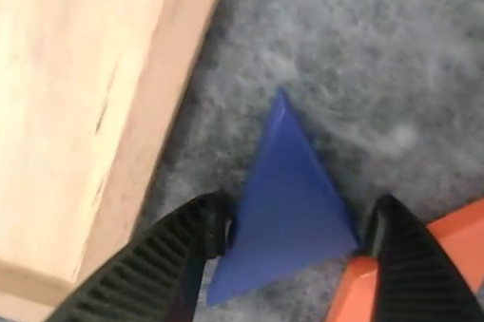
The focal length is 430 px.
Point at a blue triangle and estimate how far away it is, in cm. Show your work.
Position in the image: (293, 224)
Edges: (241, 195), (354, 234)
Size in pixels = sqrt((354 - 241)^2 + (234 - 195)^2) = 120 px
Actual size ≈ 3.3 cm
Distance from the camera = focal length * actual size / size in pixels = 430 * 3.3 / 120 = 11.8 cm
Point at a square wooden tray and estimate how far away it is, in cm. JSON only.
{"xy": [78, 9], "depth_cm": 9.6}
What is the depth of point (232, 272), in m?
0.12
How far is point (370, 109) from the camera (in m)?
0.10
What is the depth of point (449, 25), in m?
0.10
